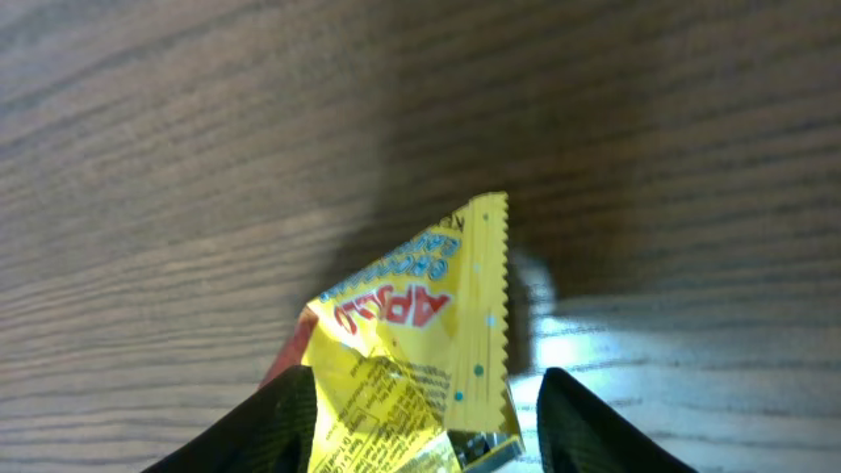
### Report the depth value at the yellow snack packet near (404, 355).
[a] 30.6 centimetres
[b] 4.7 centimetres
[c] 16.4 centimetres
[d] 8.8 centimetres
d

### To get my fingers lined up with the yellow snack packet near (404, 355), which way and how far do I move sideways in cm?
0.3 centimetres to the left

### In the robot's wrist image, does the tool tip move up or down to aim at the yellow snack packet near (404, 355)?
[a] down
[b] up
b

